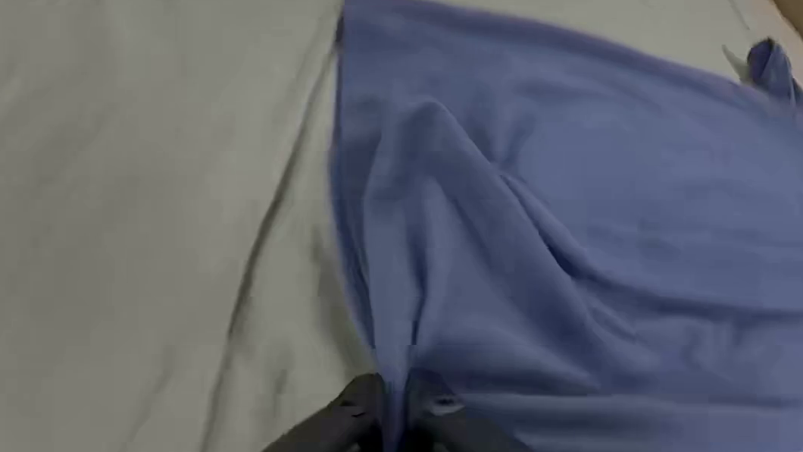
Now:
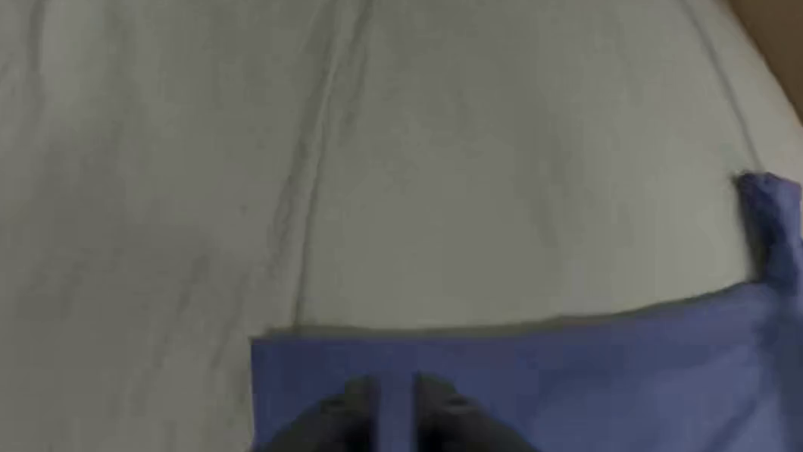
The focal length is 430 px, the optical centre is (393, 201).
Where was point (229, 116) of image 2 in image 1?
[267, 12]
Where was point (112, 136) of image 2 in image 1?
[169, 26]
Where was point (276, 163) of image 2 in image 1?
[302, 41]
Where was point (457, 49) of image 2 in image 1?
out of view
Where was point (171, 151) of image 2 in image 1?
[216, 33]
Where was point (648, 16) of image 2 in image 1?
out of view
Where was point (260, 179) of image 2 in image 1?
[287, 50]
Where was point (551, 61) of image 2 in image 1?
out of view
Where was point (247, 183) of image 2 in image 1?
[275, 53]
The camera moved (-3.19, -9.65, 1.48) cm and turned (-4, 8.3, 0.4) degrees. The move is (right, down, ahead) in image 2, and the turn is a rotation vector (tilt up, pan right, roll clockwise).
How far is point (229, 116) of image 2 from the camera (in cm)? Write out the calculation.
In image 1: (267, 12)
Lens distortion: too large to triangulate
Depth ≈ 22.5 cm
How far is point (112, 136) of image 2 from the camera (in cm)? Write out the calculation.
In image 1: (169, 26)
Lens distortion: too large to triangulate
Depth ≈ 19.8 cm
